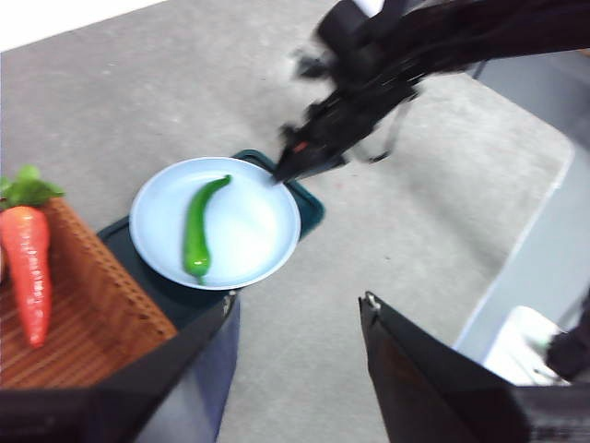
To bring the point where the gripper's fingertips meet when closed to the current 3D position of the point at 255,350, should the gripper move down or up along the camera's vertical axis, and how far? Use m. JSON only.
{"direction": "down", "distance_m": 0.112}

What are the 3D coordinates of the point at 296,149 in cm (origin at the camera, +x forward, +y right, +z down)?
(47.9, -0.6, -8.4)

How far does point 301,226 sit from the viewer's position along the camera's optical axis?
1.837 ft

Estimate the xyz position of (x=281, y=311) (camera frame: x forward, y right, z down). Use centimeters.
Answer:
(48.7, -2.4, 10.4)

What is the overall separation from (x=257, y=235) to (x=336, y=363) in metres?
0.183

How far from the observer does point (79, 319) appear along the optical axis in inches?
17.05

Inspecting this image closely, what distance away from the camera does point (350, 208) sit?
0.602 meters

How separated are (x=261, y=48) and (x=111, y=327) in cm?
57.7

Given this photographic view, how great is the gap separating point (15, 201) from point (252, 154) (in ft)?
0.987

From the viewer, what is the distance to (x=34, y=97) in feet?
2.003

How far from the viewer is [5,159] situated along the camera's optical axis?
54.0cm

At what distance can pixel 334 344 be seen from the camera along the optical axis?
1.557 feet

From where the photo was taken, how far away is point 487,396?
6.2 centimetres

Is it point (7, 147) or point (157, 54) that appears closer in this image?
point (7, 147)

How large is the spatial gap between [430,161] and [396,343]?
641 millimetres

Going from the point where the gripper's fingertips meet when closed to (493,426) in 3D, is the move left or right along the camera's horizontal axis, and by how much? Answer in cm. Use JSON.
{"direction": "right", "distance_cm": 2.8}

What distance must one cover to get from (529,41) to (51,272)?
50.9cm

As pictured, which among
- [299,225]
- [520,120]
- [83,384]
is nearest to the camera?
[83,384]

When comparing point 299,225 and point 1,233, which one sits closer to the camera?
point 1,233

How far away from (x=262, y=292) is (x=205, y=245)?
8.7 centimetres

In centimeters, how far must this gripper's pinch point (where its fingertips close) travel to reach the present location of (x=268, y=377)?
33.8

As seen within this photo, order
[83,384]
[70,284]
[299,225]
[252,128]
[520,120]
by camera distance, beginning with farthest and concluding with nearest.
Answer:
[520,120] > [252,128] > [299,225] > [70,284] > [83,384]

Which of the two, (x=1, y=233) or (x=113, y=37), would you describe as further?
(x=113, y=37)

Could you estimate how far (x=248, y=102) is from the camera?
0.693 meters

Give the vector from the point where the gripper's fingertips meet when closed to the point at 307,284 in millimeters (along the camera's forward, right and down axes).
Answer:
(381, 7, 50)

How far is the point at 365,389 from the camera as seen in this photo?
1.485ft

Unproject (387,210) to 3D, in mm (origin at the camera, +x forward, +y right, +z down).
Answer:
(612, 126, -16)
